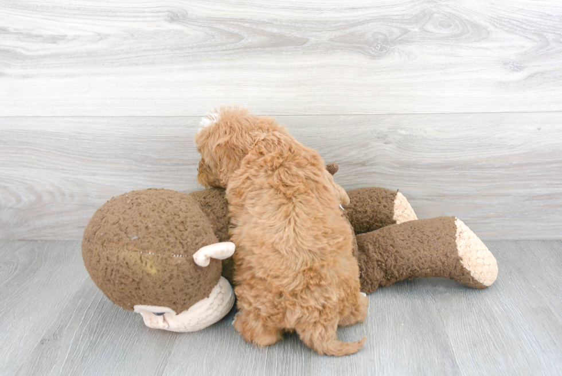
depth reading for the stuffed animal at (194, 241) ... 60cm
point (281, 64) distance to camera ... 77cm
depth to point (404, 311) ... 70cm
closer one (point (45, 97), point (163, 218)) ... Point (163, 218)
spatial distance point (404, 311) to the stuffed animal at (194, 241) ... 31cm
